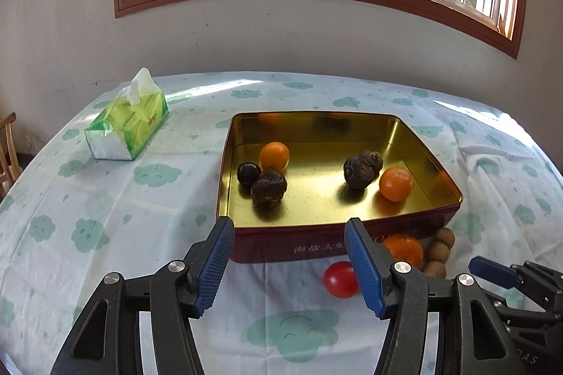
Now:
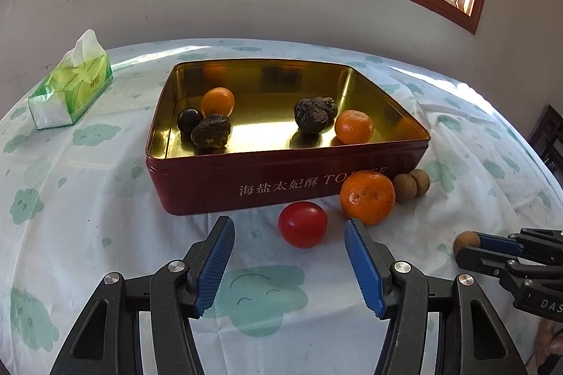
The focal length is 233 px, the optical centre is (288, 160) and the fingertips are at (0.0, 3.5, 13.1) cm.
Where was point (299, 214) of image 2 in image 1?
[341, 271]
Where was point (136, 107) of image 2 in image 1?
[195, 150]
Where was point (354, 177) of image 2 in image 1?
[389, 240]
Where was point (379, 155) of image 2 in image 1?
[413, 220]
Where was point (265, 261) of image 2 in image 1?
[309, 306]
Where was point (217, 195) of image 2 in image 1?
[274, 248]
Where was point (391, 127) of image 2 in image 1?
[430, 179]
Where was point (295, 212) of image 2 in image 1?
[338, 270]
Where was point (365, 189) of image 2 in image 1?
[397, 253]
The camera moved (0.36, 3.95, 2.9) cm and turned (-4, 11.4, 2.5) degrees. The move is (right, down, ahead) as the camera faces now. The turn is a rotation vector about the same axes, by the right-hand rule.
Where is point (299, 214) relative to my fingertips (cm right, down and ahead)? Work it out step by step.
In image 1: (341, 271)
Lens distortion: too large to triangulate
Depth by eye ≈ 13.7 cm
Right of the camera = (x - centre x) · depth / focal length = (299 - 288) · 13.7 / 233 = 0.6 cm
Down from the camera = (y - centre y) · depth / focal length = (214 - 160) · 13.7 / 233 = 3.2 cm
From the fingertips = (right, down, depth) - fingertips = (0.6, 3.2, 13.7) - (0.0, 3.5, 13.1) = (0.6, -0.3, 0.6) cm
Between the fingers? maybe
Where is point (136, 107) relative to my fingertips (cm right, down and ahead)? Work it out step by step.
In image 1: (195, 150)
Lens distortion: too large to triangulate
Depth by eye ≈ 24.2 cm
Right of the camera ≈ -19.2 cm
Down from the camera ≈ -6.7 cm
From the fingertips = (right, down, depth) - fingertips = (-19.2, -6.7, 24.2) - (0.0, 3.5, 13.1) = (-19.2, -10.2, 11.1) cm
Between the fingers? no
